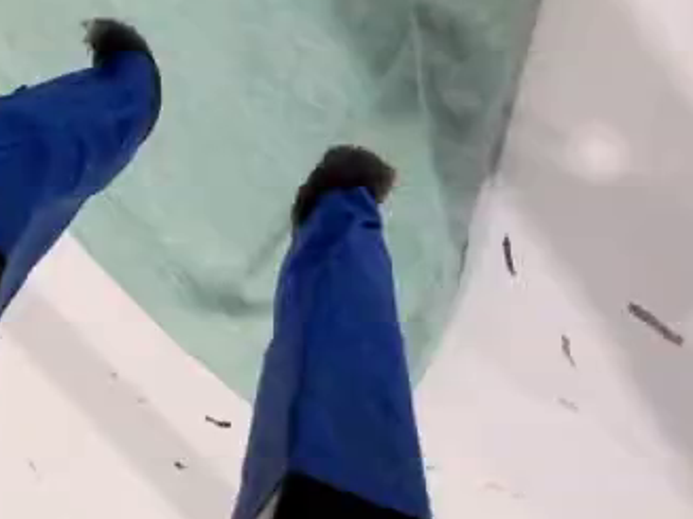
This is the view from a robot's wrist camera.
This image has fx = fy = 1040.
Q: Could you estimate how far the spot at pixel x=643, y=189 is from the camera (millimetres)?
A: 246
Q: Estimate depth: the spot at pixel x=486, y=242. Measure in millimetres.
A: 270
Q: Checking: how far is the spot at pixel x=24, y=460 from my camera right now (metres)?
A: 0.405
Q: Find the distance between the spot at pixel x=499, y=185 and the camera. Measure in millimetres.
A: 262
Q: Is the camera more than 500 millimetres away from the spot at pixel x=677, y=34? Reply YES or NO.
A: NO
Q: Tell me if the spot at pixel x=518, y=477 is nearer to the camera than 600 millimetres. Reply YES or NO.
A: YES
